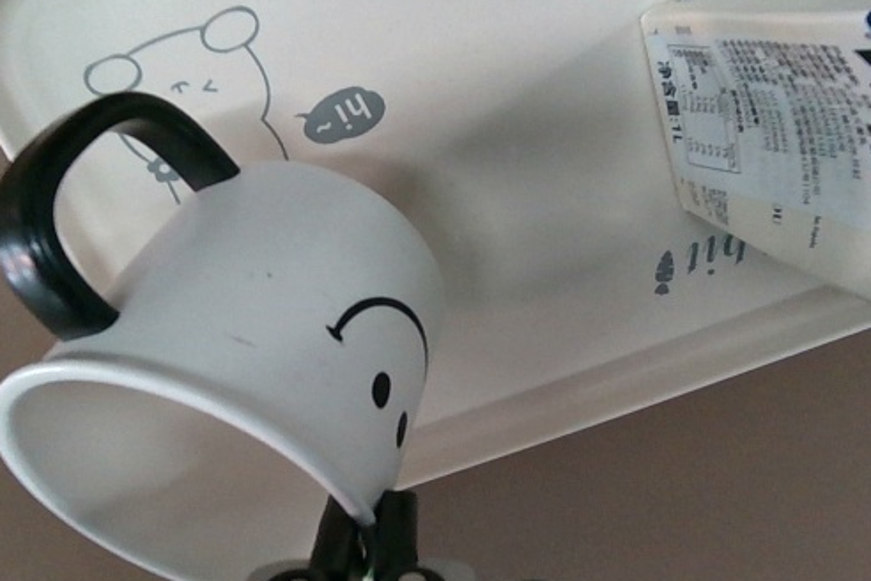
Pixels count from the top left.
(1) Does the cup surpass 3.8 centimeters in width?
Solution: Yep
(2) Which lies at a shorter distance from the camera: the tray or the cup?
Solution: The cup
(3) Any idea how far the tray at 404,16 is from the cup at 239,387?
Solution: Approx. 14.2 centimeters
